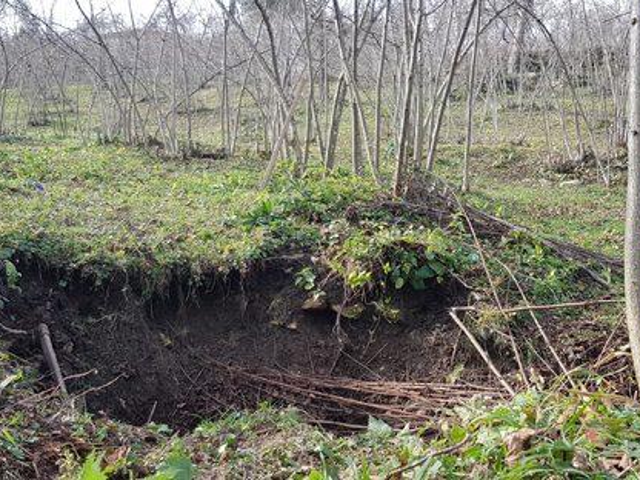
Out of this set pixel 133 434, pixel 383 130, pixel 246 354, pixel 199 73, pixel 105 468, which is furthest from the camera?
pixel 199 73

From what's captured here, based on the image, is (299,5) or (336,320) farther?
(299,5)

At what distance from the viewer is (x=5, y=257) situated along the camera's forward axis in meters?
4.67

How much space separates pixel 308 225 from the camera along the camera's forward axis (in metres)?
5.63

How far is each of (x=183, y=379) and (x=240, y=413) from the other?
856mm

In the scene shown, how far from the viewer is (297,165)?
8509 mm

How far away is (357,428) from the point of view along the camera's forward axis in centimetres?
411

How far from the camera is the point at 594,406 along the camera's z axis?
266cm

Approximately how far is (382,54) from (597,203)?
397 cm

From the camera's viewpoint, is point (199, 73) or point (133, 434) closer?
point (133, 434)

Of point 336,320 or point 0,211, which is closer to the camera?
point 336,320

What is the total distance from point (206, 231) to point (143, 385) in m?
1.32

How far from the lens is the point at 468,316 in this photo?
4529 mm

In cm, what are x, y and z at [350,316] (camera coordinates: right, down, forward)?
(20, 49, 481)

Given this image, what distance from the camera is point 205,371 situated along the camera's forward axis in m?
4.75

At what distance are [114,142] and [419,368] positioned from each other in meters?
9.76

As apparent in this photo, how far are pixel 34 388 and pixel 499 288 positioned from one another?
9.24 ft

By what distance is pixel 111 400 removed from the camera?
4372 millimetres

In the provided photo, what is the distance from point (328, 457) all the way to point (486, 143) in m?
13.1

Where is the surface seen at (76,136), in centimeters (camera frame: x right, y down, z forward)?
(-565, -241, 1737)

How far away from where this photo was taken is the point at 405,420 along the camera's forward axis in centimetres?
397

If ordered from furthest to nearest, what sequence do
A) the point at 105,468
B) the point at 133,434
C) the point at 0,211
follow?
the point at 0,211, the point at 133,434, the point at 105,468

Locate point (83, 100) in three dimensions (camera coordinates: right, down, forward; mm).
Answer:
(-8161, -4815, 25900)
